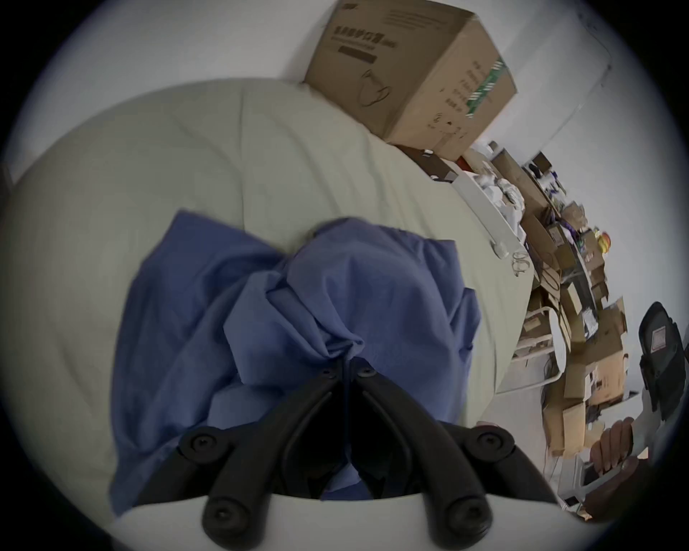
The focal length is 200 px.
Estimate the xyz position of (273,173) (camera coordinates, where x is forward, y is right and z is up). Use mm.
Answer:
(248, -97, 141)

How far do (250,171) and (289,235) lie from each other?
0.120m

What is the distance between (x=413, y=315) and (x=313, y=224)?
0.150 m

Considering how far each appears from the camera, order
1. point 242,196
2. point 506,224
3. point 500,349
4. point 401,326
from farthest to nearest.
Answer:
point 506,224 > point 500,349 > point 242,196 > point 401,326

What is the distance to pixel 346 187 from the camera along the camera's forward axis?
293mm

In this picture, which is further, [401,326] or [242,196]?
[242,196]

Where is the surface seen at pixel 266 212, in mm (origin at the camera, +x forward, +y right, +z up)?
(215, -89, 72)

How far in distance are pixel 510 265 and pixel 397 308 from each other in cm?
53.0

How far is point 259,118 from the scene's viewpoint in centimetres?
31.1

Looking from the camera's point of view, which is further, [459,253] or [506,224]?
[506,224]

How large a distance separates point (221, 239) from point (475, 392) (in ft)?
1.190

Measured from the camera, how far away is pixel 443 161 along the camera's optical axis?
662mm

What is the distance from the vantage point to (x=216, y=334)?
13.2 cm

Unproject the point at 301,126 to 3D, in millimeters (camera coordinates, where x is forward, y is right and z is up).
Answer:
(347, -91, 315)

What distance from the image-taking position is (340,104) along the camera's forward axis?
0.532 meters

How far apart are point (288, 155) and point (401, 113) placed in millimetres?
357

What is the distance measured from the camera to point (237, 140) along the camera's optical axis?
256 mm

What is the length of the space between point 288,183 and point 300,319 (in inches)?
7.82

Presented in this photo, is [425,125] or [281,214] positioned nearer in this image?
[281,214]

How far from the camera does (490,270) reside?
0.382 meters

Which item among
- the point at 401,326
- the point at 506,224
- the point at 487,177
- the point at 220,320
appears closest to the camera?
the point at 220,320

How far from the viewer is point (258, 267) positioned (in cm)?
17.5

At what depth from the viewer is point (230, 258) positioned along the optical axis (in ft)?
0.542
